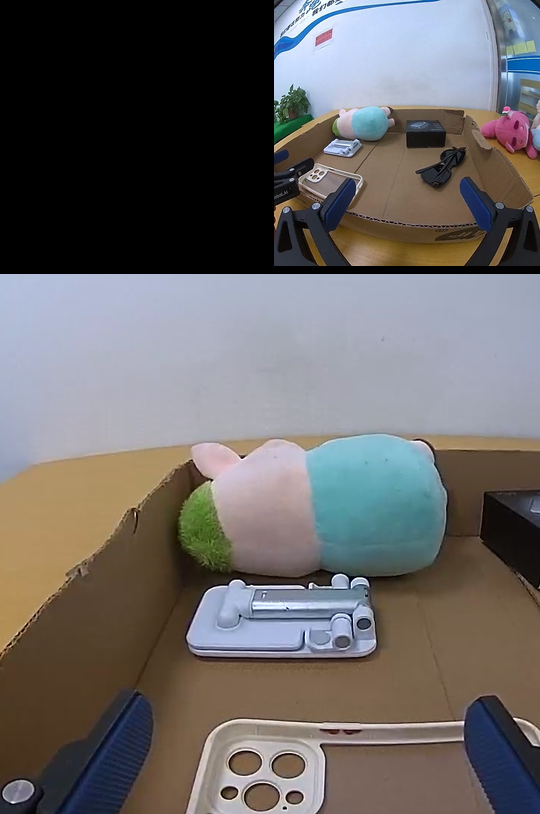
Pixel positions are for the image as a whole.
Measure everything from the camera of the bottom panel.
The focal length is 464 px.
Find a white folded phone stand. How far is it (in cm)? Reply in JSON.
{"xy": [282, 618], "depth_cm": 26.4}
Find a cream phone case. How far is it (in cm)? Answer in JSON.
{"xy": [350, 802], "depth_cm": 16.9}
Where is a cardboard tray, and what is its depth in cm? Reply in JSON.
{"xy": [19, 651], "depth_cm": 14.0}
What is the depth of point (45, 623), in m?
0.158
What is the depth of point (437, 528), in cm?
29.4
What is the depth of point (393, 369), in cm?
79.5
